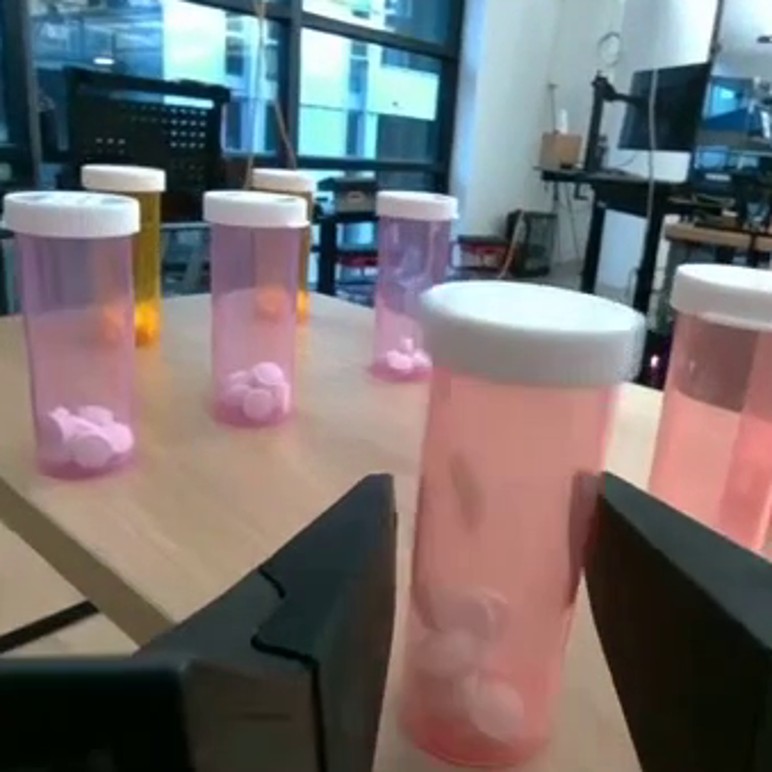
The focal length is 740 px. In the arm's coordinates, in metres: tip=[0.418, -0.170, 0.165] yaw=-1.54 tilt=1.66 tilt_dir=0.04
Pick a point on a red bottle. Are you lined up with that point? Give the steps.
Red bottle: pixel (518, 513)
Spot straight below the gripper: (482, 676)
Gap right in the image ≈ -0.001 m
Gap up in the image ≈ -0.021 m (measured parallel to the ground, though from here the point appears above the landing spot)
Image right, in the arm's axes = (cos(yaw), sin(yaw)) = (cos(-1.54), sin(-1.54)) = (0.031, -1.000)
Image up, in the arm's axes = (-sin(yaw), cos(yaw)) = (1.000, 0.031)
Move = gap right · image right + gap up · image up = -0.001 · (0.031, -1.000) + (-0.021) · (1.000, 0.031) = (-0.021, 0.000) m
Goal = tip + move = (0.418, -0.170) + (-0.021, 0.000) = (0.397, -0.170) m
Distance to move = √((-0.021)² + 0.000²) = 0.021 m
Lined up (within 0.02 m)? 0.021 ≥ 0.02, so no
